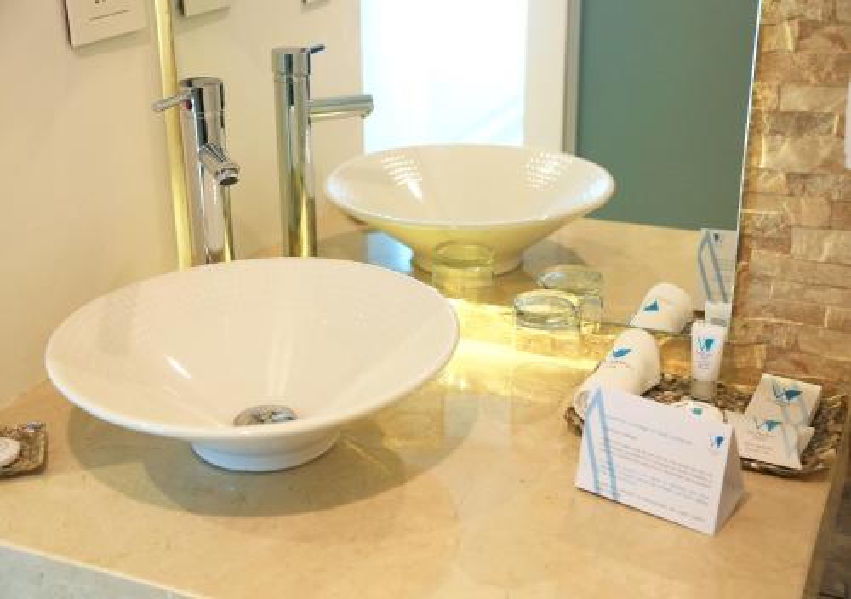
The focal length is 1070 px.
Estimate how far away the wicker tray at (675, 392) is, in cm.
126.1
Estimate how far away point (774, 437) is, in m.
1.200
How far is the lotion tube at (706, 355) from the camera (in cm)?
130.0
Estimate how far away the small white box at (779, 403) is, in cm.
128.8
